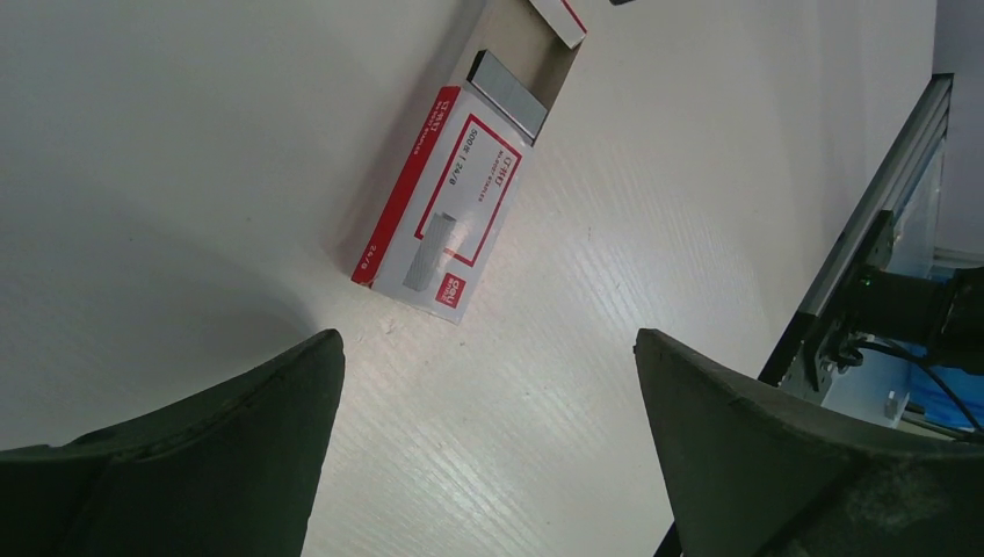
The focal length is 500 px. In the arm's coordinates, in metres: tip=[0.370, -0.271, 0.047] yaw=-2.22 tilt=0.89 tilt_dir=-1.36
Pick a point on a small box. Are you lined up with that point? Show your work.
Small box: at (428, 248)
Spot straight below the gripper: (443, 320)
Offset right in the picture ≈ -0.005 m
Offset up in the picture ≈ 0.025 m
Picture right, in the arm's axes = (cos(yaw), sin(yaw)) = (cos(-2.22), sin(-2.22)) = (-0.605, -0.797)
Picture up, in the arm's axes = (-sin(yaw), cos(yaw)) = (0.797, -0.605)
Move = offset right · picture right + offset up · picture up = -0.005 · (-0.605, -0.797) + 0.025 · (0.797, -0.605) = (0.023, -0.011) m
Target = tip + move = (0.370, -0.271) + (0.023, -0.011) = (0.393, -0.282) m
Length of the move = √(0.023² + (-0.011)²) = 0.025 m
Lined up (within 0.02 m)? 0.025 ≥ 0.02, so no
